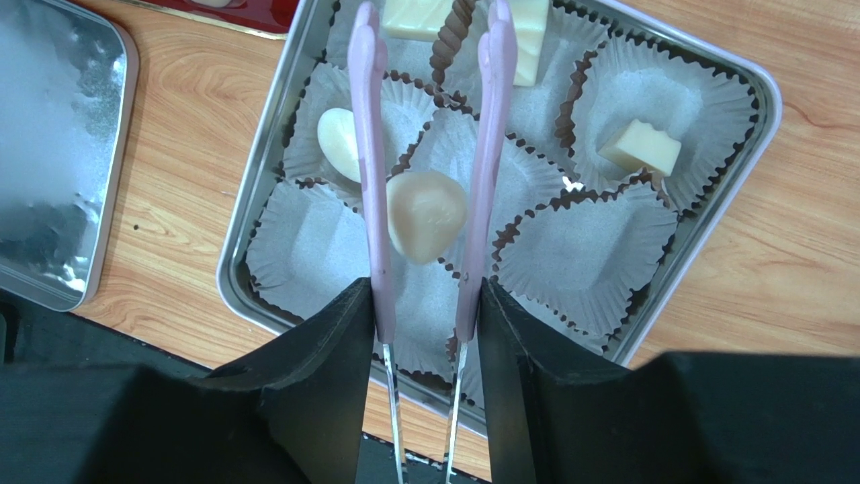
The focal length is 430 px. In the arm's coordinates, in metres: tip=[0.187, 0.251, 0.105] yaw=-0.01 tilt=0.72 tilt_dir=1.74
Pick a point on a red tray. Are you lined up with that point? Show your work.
Red tray: at (255, 21)
Going straight down, the gripper lands at: (445, 253)
Gap right in the picture ≈ -0.100 m
Gap up in the picture ≈ 0.117 m
Picture right, in the arm's axes = (cos(yaw), sin(yaw)) = (cos(-0.01), sin(-0.01)) = (1.000, -0.010)
Picture up, in the arm's axes = (-sin(yaw), cos(yaw)) = (0.010, 1.000)
Move = gap right * picture right + gap up * picture up = -0.100 * (1.000, -0.010) + 0.117 * (0.010, 1.000) = (-0.099, 0.118) m
New position = tip + move = (0.187, 0.251) + (-0.099, 0.118) = (0.088, 0.369) m
Length of the move = sqrt((-0.099)^2 + 0.118^2) = 0.154 m
Lined up (within 0.02 m)? 0.154 >= 0.02, so no
